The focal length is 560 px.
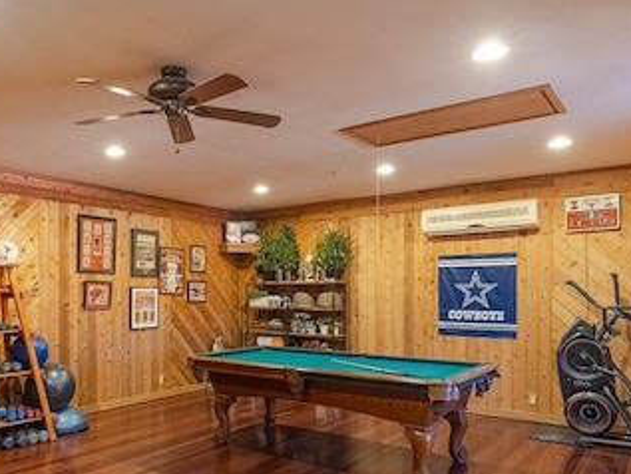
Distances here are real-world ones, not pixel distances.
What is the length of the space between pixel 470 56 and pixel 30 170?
446 cm

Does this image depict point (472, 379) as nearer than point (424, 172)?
Yes

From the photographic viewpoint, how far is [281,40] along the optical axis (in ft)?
9.86

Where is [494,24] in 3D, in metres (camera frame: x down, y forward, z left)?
(-1.00, 3.00, -0.83)

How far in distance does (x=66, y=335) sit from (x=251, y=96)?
3927 millimetres

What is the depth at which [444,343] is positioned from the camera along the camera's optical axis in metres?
7.20

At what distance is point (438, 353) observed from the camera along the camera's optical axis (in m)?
7.19

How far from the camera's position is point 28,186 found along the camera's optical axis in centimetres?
578

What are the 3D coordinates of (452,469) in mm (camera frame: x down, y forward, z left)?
(1889, 4601, -1081)

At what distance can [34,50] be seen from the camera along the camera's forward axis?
2910 mm

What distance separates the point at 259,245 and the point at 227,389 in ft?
12.1

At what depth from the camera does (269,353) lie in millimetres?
5828

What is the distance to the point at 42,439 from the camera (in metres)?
4.81

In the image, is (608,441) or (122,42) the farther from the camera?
(608,441)

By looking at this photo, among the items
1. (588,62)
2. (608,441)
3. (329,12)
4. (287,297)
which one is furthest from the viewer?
(287,297)

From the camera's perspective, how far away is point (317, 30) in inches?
115

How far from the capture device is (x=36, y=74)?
126 inches

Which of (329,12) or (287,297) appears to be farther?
(287,297)

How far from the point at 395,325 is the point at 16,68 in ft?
18.5

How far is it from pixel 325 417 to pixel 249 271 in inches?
126

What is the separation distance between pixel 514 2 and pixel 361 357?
3621mm

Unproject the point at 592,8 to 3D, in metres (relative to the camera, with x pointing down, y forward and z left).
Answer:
(-1.01, 2.91, -1.22)

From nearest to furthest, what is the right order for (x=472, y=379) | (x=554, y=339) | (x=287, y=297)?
(x=472, y=379) < (x=554, y=339) < (x=287, y=297)
